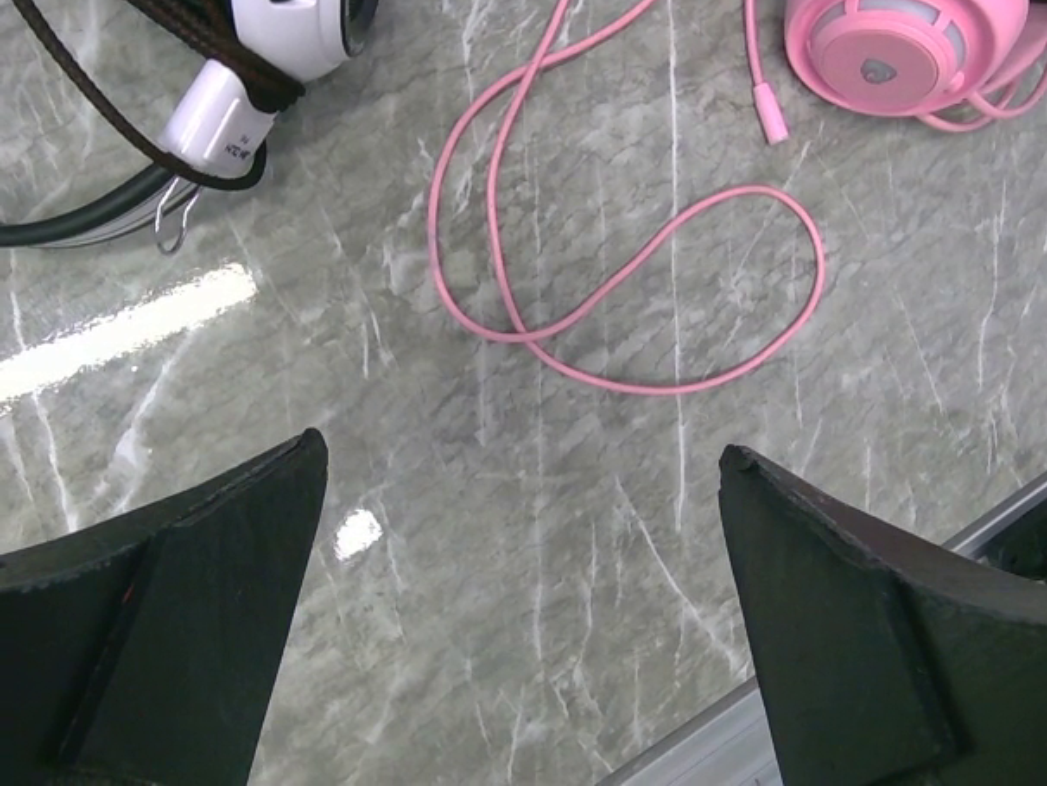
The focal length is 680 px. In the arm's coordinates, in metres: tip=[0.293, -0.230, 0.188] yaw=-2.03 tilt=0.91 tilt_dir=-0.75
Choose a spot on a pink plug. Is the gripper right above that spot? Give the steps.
Pink plug: pixel (769, 113)
Going straight down, the gripper lands at: (411, 403)
Gap right in the picture ~ 0.182 m
Gap up in the picture ~ 0.153 m
Picture right, in the arm's axes = (cos(yaw), sin(yaw)) = (cos(-2.03), sin(-2.03)) = (-0.443, -0.896)
Picture up, in the arm's axes = (-sin(yaw), cos(yaw)) = (0.896, -0.443)
Move = gap right * picture right + gap up * picture up = 0.182 * (-0.443, -0.896) + 0.153 * (0.896, -0.443) = (0.056, -0.231) m
Goal = tip + move = (0.293, -0.230) + (0.056, -0.231) = (0.349, -0.461) m
Length of the move = sqrt(0.056**2 + (-0.231)**2) = 0.238 m
Lined up (within 0.02 m)? 0.238 >= 0.02, so no
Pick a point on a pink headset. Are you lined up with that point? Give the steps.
Pink headset: pixel (888, 35)
Going straight down, the gripper lands at: (411, 403)
Gap right in the picture ~ 0.193 m
Gap up in the picture ~ 0.166 m
Picture right, in the arm's axes = (cos(yaw), sin(yaw)) = (cos(-2.03), sin(-2.03)) = (-0.443, -0.896)
Picture up, in the arm's axes = (-sin(yaw), cos(yaw)) = (0.896, -0.443)
Move = gap right * picture right + gap up * picture up = 0.193 * (-0.443, -0.896) + 0.166 * (0.896, -0.443) = (0.063, -0.246) m
Goal = tip + move = (0.293, -0.230) + (0.063, -0.246) = (0.356, -0.476) m
Length of the move = sqrt(0.063**2 + (-0.246)**2) = 0.254 m
Lined up (within 0.02 m)? 0.254 >= 0.02, so no
